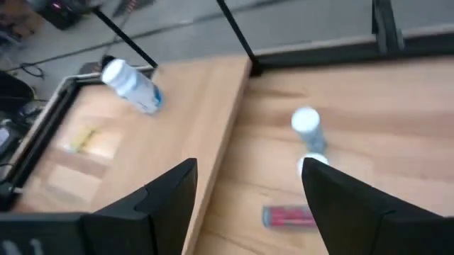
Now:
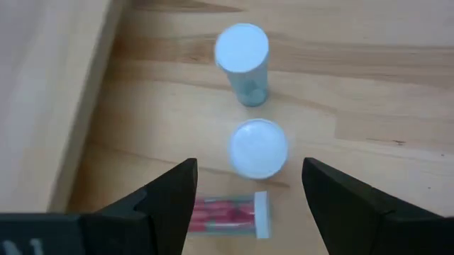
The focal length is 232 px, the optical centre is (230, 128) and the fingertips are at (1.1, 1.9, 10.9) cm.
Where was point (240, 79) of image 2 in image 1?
[307, 136]
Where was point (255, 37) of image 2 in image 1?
[311, 115]
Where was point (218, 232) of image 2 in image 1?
[292, 226]
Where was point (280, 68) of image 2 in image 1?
[335, 129]
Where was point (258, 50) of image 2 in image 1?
[314, 121]
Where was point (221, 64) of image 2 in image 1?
[295, 128]
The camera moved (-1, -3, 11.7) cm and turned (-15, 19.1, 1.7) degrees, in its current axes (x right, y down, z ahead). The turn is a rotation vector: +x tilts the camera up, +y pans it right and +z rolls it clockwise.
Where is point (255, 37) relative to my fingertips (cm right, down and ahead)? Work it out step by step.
Same point in image 1: (311, 115)
Lens distortion: small
Without the rotation = (311, 115) rotated by (15, -19.1, -1.7) degrees = (231, 52)
Parallax in x = 231 - 255 = -24 px
Pixels from centre = 231 - 230 = 1 px
Depth = (focal length * move right - pixels from centre * move ahead) / parallax = (232 * (-1) - 1 * 11.7) / (-24) = (-232 - 11.7) / (-24) = -243.7 / (-24) = 10.2 cm
Right of the camera = (x - centre x) * depth / focal length = (255 - 230) * 10.2 / 232 = 1.1 cm
Down from the camera = (y - centre y) * depth / focal length = (37 - 128) * 10.2 / 232 = -4.0 cm
From the fingertips = (right, down, depth) - fingertips = (1.1, -4.0, 10.2) - (1.1, 1.9, 10.9) = (0.0, -5.9, -0.7) cm
If I closed now, would that point be between the fingertips? no
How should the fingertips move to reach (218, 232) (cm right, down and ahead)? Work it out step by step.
Same point in image 1: (292, 226)
Lens distortion: small
Without the rotation = (292, 226) rotated by (15, -19.1, -1.7) degrees = (213, 157)
Parallax in y = 157 - 232 = -75 px
Pixels from centre = 157 - 128 = 29 px
Depth = (focal length * move down - pixels from centre * move ahead) / parallax = (232 * (-3) - 29 * 11.7) / (-75) = (-696 - 339.3) / (-75) = -1035.3 / (-75) = 13.8 cm
Right of the camera = (x - centre x) * depth / focal length = (218 - 230) * 13.8 / 232 = -0.7 cm
Down from the camera = (y - centre y) * depth / focal length = (232 - 128) * 13.8 / 232 = 6.2 cm
From the fingertips = (right, down, depth) - fingertips = (-0.7, 6.2, 13.8) - (1.1, 1.9, 10.9) = (-1.8, 4.3, 2.9) cm
If I closed now, would that point be between the fingertips? no
